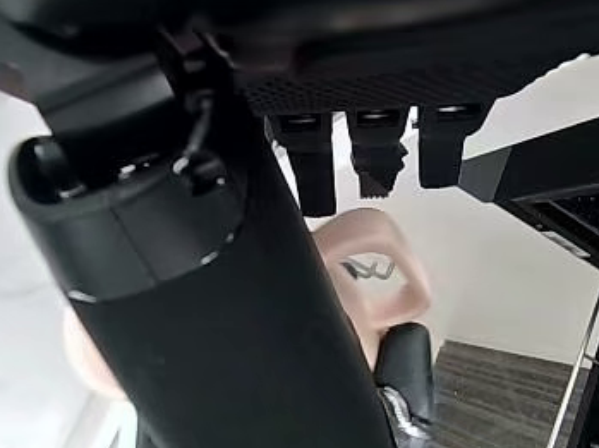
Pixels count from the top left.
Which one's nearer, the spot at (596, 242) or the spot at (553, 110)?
the spot at (553, 110)
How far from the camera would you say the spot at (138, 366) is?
2.7 inches
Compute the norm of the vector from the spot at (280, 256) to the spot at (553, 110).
8.7 inches
